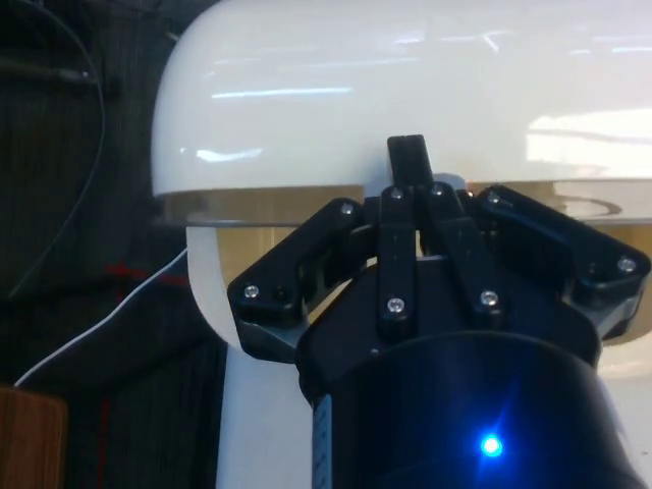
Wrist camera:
Input: What's the 3D distance the surface at (47, 395) to the surface at (104, 347) (cm)?
Output: 86.2 cm
Input: How far from the camera would you say the surface at (104, 347) is (cm)?
Output: 151.1 cm
Input: Depth reading at the surface at (47, 395) (cm)?
Output: 68.4 cm
Input: Could you estimate how far the surface at (37, 441) is from the camera (cm)?
Output: 68.5 cm
Input: The surface at (423, 124) — depth (cm)?
Output: 24.7 cm
Input: What's the depth to the surface at (118, 128) (cm)?
Output: 144.7 cm
Input: Depth estimate for the surface at (275, 68), please. I need it in cm.
Output: 25.4 cm
Input: Give me the depth of the surface at (473, 136). I need it in cm.
Output: 24.5 cm
